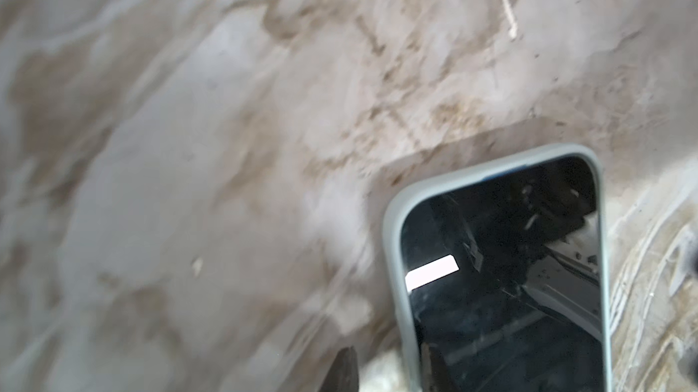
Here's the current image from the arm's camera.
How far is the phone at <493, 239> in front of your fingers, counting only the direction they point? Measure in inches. 0.8 in
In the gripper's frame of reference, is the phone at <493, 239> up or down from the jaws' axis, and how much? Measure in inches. up by 1.1 in
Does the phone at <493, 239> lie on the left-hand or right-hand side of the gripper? right
